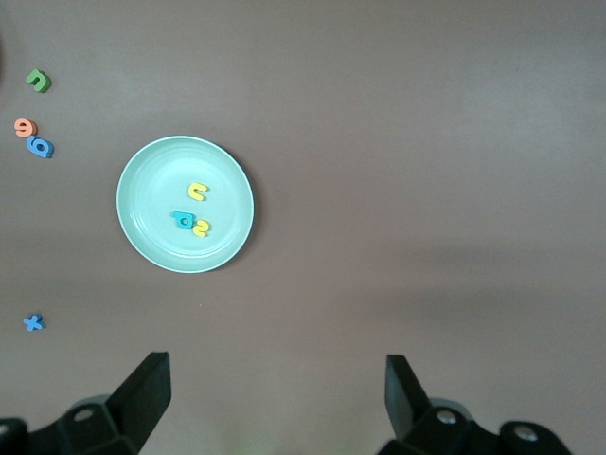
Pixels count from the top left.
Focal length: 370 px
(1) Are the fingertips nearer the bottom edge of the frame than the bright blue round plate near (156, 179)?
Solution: Yes.
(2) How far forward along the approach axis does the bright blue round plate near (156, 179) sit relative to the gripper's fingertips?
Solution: 38.8 cm.
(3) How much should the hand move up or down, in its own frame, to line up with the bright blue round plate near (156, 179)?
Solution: 8.8 cm up.
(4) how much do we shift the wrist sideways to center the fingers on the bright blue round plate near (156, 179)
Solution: 20.4 cm to the left.
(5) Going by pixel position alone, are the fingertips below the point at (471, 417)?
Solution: No.
